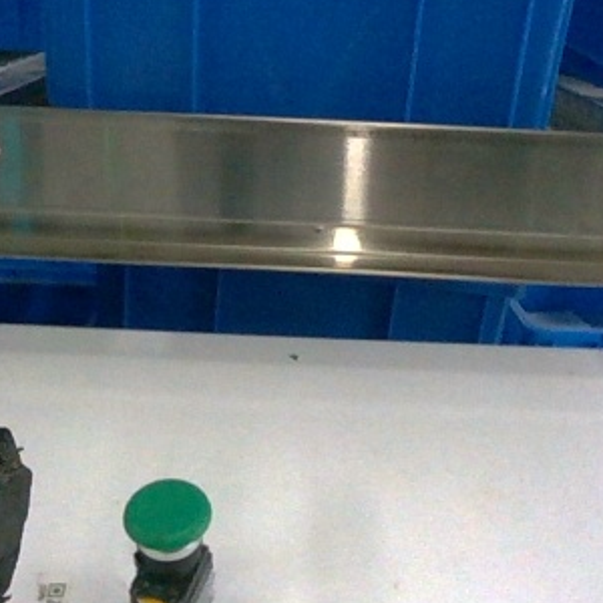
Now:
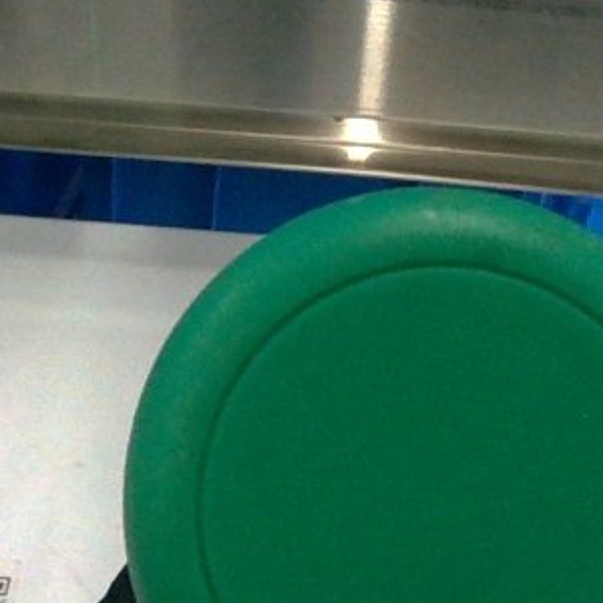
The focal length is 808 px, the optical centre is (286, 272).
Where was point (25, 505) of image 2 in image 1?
[74, 532]
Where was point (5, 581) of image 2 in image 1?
[61, 587]
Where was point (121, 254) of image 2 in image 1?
[144, 351]
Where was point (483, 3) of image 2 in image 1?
[418, 136]
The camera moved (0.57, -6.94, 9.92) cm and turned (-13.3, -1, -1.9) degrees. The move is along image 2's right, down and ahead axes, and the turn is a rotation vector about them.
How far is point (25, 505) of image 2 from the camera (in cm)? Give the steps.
Same point in image 1: (74, 532)
Lens distortion: small
With the camera's turn undone = (74, 532) rotated by (13.3, 1, 1.9) degrees = (93, 329)
Parallax in y = 329 - 505 = -176 px
Pixels from centre = 329 - 272 = 57 px
Depth = (focal length · move down - pixels from centre · move ahead) / parallax = (808 · (-6.94) - 57 · 9.92) / (-176) = (-5607.52 - 565.44) / (-176) = -6172.96 / (-176) = 35.1 cm
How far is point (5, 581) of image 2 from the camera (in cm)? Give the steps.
Same point in image 1: (61, 587)
Lens distortion: small
With the camera's turn undone = (61, 587) rotated by (13.3, 1, 1.9) degrees = (82, 378)
Parallax in y = 378 - 581 = -203 px
Pixels from centre = 378 - 272 = 106 px
Depth = (focal length · move down - pixels from centre · move ahead) / parallax = (808 · (-6.94) - 106 · 9.92) / (-203) = (-5607.52 - 1051.52) / (-203) = -6659.04 / (-203) = 32.8 cm
